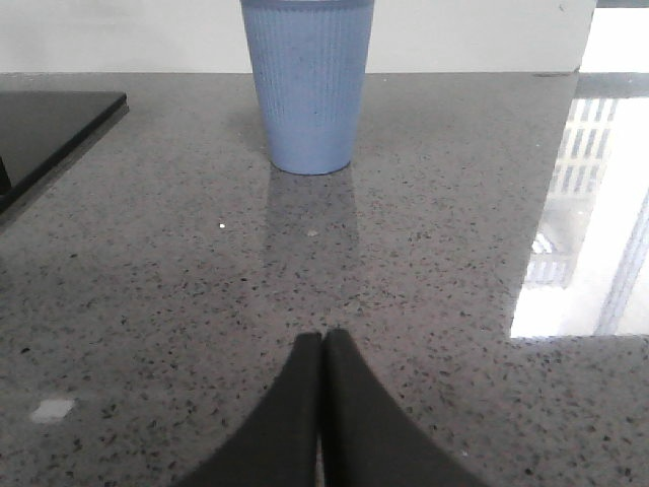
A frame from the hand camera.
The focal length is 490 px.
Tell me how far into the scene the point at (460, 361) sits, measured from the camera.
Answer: About 18.9 cm.
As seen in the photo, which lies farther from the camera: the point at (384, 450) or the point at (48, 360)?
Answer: The point at (48, 360).
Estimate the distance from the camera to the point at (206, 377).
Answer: About 18.0 cm.
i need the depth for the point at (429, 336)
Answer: About 20.0 cm.
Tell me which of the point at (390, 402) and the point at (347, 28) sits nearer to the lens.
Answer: The point at (390, 402).
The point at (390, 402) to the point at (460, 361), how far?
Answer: About 11.5 cm.
